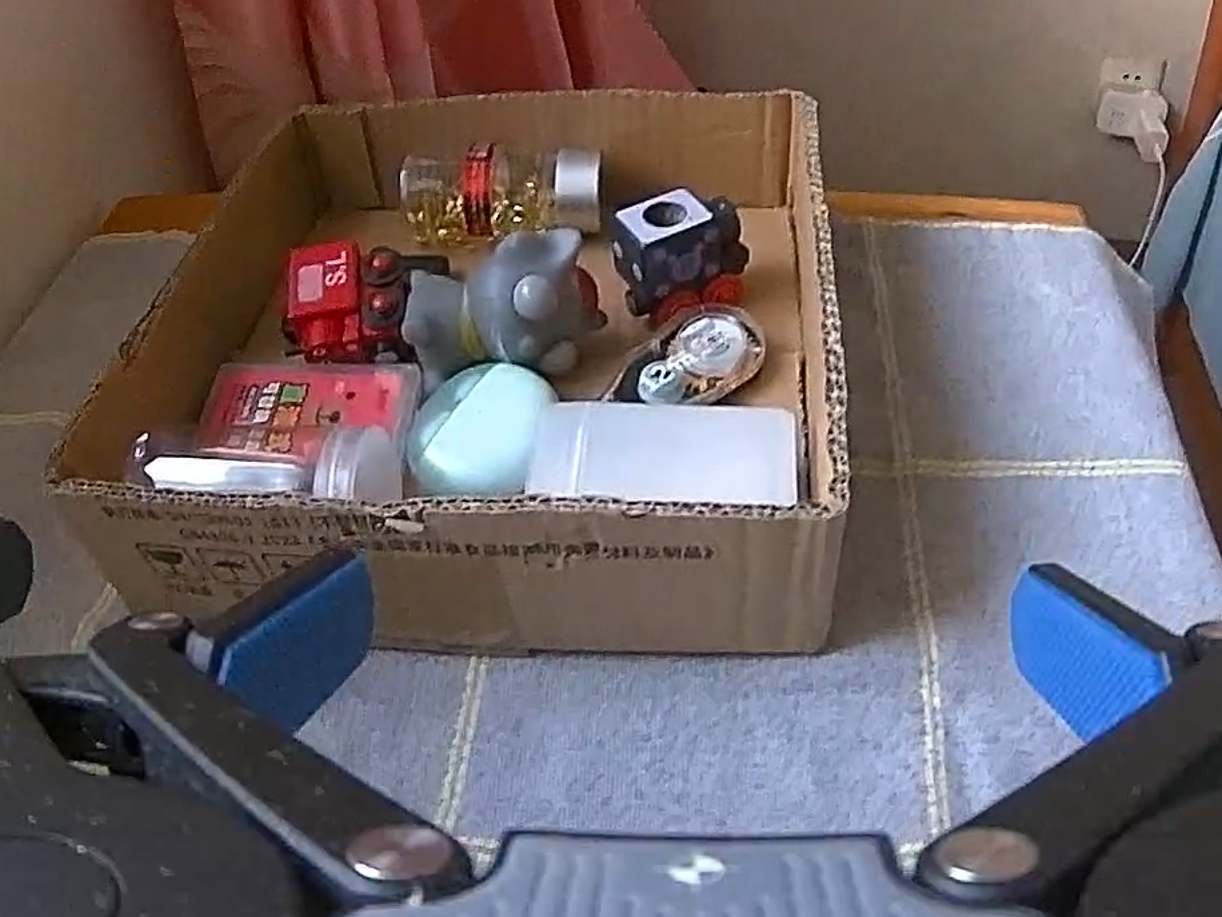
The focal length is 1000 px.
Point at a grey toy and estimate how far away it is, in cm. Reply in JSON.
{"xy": [526, 302], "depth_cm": 35.4}
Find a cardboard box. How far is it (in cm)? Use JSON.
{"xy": [466, 573], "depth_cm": 27.8}
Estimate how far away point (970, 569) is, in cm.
33.4
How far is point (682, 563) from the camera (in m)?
0.272
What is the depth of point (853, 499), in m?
0.361
